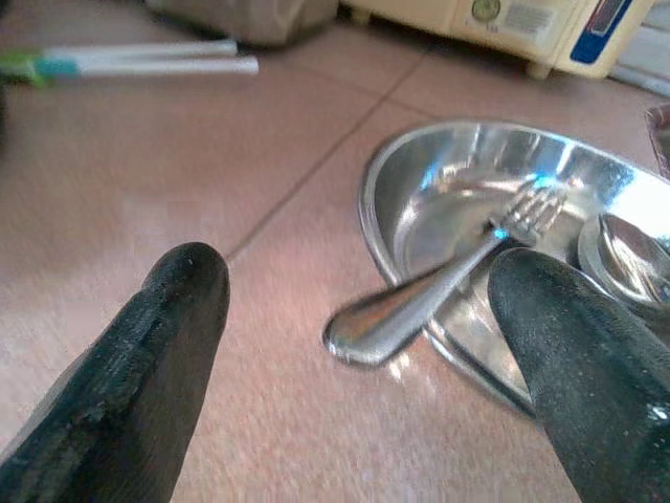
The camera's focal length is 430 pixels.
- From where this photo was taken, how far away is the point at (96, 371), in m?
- The depth is 0.059 m.
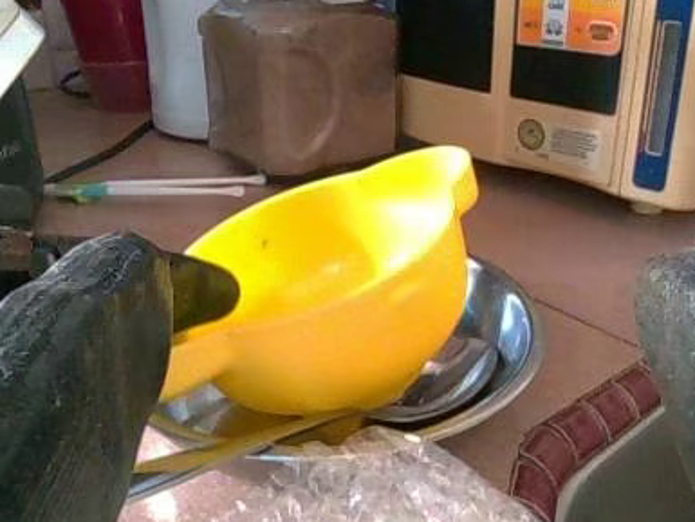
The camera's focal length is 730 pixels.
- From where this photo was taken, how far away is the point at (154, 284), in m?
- The depth is 0.092 m.
